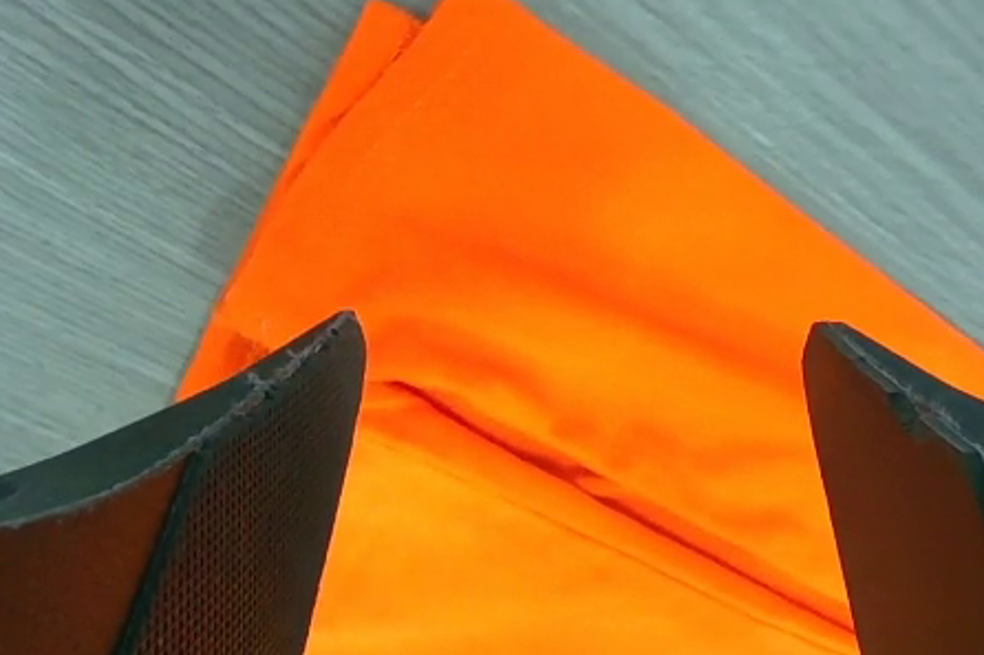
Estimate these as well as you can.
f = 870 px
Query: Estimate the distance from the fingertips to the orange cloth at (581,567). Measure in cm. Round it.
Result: The gap from the gripper tips to the orange cloth at (581,567) is around 14 centimeters.
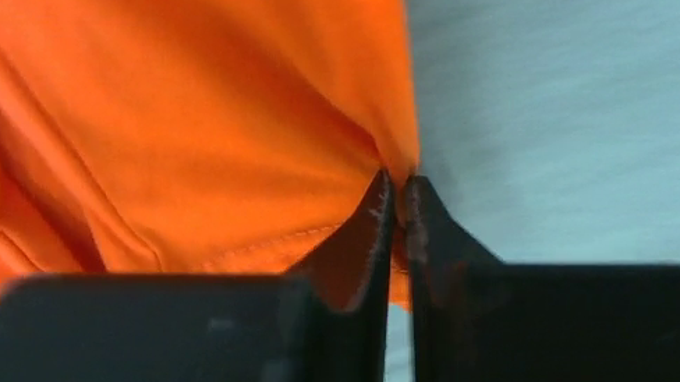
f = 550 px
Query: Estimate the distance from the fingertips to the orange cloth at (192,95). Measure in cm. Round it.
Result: The gap from the gripper tips to the orange cloth at (192,95) is around 6 centimeters.
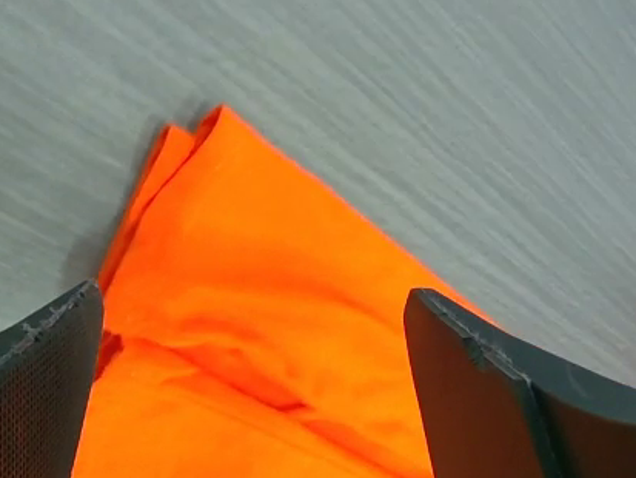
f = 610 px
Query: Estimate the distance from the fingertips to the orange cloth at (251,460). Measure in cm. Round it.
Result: The gap from the gripper tips to the orange cloth at (251,460) is around 16 centimeters.
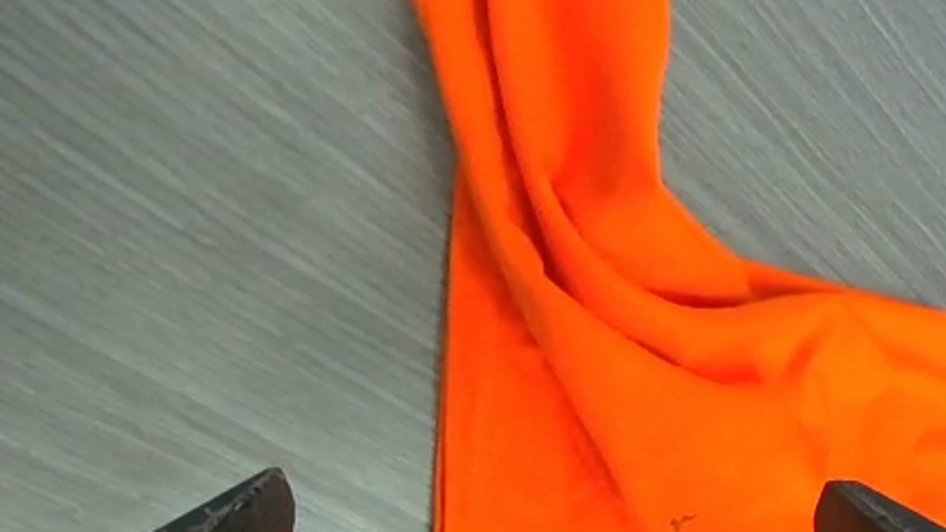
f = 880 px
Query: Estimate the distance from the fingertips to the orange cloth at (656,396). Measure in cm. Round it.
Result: The gap from the gripper tips to the orange cloth at (656,396) is around 12 centimeters.
